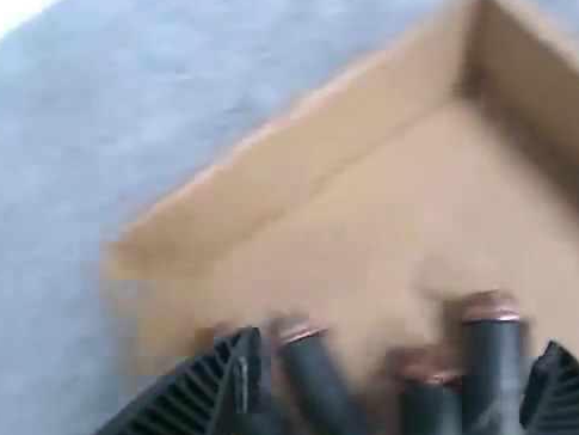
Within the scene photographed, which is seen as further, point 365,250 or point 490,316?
point 365,250

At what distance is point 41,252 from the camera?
9.51 inches

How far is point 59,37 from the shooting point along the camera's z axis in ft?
0.96

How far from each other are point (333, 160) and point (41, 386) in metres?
0.14

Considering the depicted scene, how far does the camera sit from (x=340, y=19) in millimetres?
232

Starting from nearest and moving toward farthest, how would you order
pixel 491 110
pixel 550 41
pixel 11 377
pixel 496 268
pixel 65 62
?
1. pixel 550 41
2. pixel 496 268
3. pixel 491 110
4. pixel 11 377
5. pixel 65 62

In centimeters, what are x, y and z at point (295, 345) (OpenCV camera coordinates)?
(0.2, 4.0, 16.5)

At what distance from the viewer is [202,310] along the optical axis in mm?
201

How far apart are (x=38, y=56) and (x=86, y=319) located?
0.509 feet

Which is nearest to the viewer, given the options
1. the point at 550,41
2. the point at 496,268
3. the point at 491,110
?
the point at 550,41

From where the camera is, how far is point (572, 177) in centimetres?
17.2

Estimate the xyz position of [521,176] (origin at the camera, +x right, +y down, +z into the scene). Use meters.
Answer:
(0.077, -0.014, 0.179)

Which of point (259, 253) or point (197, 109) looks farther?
point (197, 109)

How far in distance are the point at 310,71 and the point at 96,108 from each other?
0.356ft

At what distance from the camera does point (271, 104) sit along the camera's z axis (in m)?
0.23

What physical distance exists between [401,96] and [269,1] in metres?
0.10

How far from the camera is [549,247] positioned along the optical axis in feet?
0.55

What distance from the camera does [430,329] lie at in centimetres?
17.0

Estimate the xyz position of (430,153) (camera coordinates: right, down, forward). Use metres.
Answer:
(0.051, -0.023, 0.193)

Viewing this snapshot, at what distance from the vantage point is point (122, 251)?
0.584 feet

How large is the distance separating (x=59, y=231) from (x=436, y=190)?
164 mm

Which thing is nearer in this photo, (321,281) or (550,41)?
(550,41)

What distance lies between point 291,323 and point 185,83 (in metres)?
0.13
